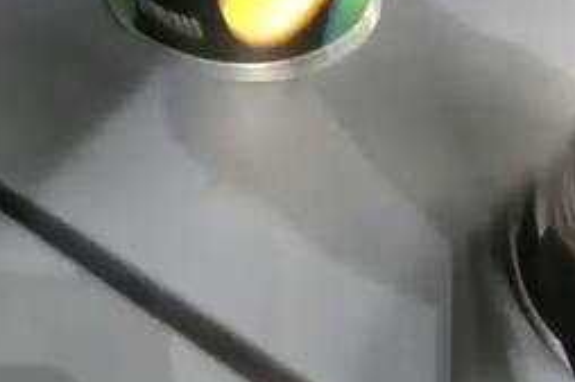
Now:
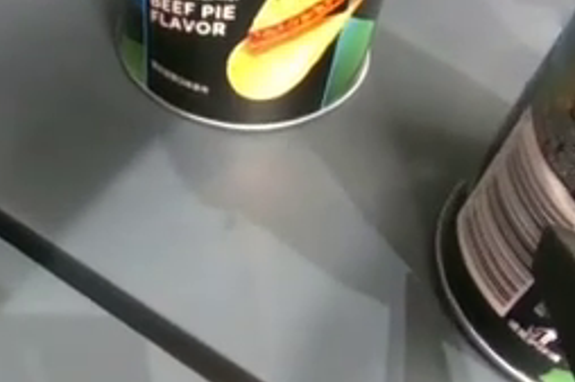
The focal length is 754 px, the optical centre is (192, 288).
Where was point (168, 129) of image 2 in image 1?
[156, 74]
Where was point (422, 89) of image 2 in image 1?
[437, 30]
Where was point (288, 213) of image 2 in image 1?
[290, 166]
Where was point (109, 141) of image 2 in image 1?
[93, 87]
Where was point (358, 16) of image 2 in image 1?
out of view
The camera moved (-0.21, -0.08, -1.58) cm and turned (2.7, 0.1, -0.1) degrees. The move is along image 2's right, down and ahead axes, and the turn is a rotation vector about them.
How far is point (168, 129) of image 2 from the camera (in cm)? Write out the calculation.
Same point in image 1: (156, 74)
Lens distortion: small
Corrected for the turn = (156, 74) rotated by (-2.7, -0.1, 0.1) degrees = (155, 112)
Shift in y = 112 - 129 = -17 px
Pixels from centre = 112 - 288 = -176 px
Depth = (focal length * move down - pixels from centre * move ahead) / shift = (754 * (-0.08) - (-176) * (-1.58)) / (-17) = (-60.32 - 278.08) / (-17) = -338.4 / (-17) = 19.9 cm
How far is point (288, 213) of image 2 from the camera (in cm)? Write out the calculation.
Same point in image 1: (290, 166)
Lens distortion: small
Corrected for the turn = (290, 166) rotated by (-2.7, -0.1, 0.1) degrees = (288, 202)
Shift in y = 202 - 213 = -11 px
Pixels from centre = 202 - 288 = -86 px
Depth = (focal length * move down - pixels from centre * move ahead) / shift = (754 * (-0.08) - (-86) * (-1.58)) / (-11) = (-60.32 - 135.88) / (-11) = -196.2 / (-11) = 17.8 cm
